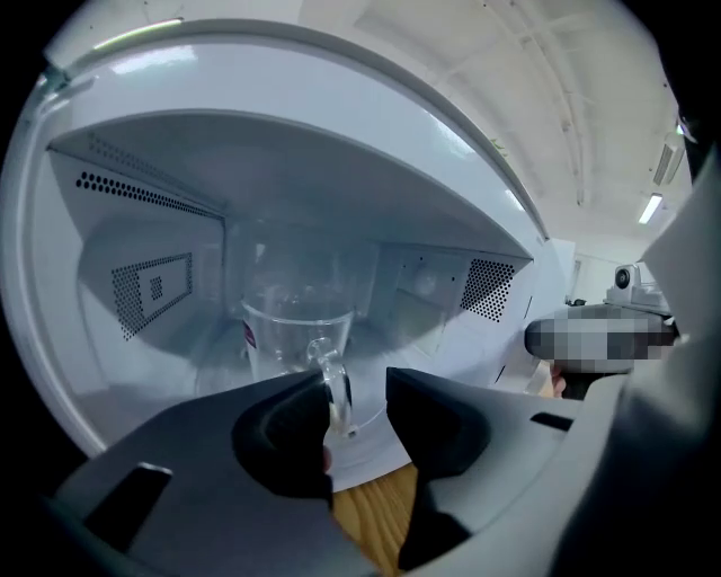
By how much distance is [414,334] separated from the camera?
25.4 centimetres

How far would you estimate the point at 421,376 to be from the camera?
7.8 cm

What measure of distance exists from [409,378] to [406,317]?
0.20m

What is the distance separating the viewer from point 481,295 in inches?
6.46

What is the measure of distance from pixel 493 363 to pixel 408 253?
19.9 centimetres

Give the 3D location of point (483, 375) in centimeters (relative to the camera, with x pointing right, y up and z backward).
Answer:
(14.2, -10.2, -15.9)

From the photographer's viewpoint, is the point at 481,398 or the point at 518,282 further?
the point at 518,282

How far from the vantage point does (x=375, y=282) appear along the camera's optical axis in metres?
0.36

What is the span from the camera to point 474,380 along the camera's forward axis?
165 millimetres

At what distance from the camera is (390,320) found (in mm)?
310

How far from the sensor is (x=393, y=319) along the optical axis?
303 mm

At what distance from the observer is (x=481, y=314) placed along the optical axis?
6.41 inches

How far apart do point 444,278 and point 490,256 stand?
67 millimetres

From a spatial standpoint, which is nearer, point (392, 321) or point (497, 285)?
point (497, 285)

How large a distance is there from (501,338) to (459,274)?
8.8 centimetres

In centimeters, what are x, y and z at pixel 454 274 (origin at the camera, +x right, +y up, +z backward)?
(11.6, 1.6, -19.5)

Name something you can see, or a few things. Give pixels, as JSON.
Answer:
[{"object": "cup", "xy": [296, 333]}]
